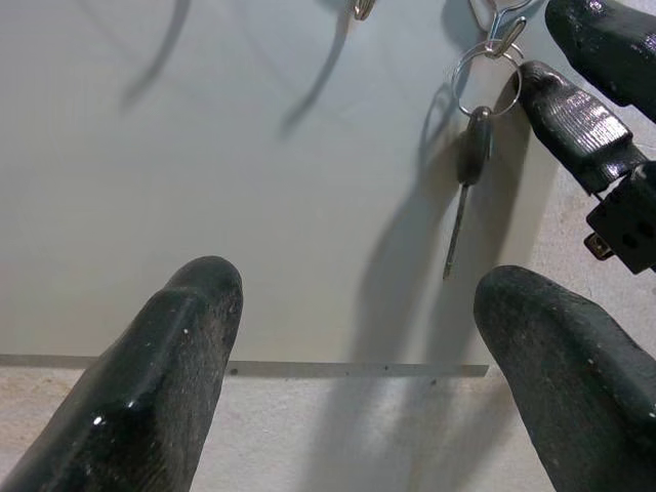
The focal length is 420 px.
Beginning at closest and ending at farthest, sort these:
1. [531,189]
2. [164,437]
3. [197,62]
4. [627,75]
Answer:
1. [164,437]
2. [627,75]
3. [197,62]
4. [531,189]

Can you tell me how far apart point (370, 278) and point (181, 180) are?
0.325ft

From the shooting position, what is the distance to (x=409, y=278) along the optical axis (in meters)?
0.21

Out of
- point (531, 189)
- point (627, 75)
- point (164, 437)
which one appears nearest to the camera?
point (164, 437)

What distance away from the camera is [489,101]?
190 millimetres

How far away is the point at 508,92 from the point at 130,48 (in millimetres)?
162

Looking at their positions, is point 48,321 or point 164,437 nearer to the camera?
point 164,437

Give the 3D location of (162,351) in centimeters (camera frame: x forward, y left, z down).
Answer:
(6.3, 2.6, 1.6)

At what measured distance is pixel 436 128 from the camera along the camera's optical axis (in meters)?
0.19

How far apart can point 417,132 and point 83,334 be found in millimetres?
174

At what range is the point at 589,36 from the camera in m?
0.14

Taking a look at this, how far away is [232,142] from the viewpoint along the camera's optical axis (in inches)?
6.76

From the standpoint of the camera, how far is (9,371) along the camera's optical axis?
0.574ft

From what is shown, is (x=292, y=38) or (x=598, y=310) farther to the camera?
(x=292, y=38)

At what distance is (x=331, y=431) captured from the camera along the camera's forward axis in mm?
228

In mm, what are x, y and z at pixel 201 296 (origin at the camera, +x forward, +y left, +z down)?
(77, 24, 10)

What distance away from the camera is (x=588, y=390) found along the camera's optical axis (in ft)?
0.20

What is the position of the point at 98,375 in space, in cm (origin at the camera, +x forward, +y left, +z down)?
(6.0, 3.4, 1.9)

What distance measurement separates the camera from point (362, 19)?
0.17 metres

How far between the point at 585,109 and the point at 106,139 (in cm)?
19.0

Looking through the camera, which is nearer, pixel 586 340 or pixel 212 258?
pixel 586 340

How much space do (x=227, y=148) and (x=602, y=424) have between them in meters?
0.15

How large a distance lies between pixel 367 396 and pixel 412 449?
0.179ft
